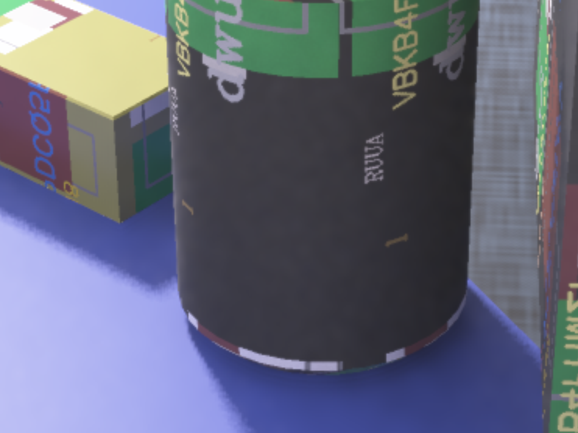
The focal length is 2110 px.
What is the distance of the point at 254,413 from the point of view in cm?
56.7

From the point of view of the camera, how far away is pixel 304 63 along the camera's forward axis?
52.2 centimetres

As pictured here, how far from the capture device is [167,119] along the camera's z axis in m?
0.645

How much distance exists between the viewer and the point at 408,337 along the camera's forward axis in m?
0.576

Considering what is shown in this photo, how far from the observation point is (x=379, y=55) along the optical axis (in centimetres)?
52.3

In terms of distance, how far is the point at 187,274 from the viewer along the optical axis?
58.4cm

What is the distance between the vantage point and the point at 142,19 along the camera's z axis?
76.0 centimetres

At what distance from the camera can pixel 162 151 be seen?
2.130ft

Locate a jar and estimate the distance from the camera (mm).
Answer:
[321, 84], 525 mm
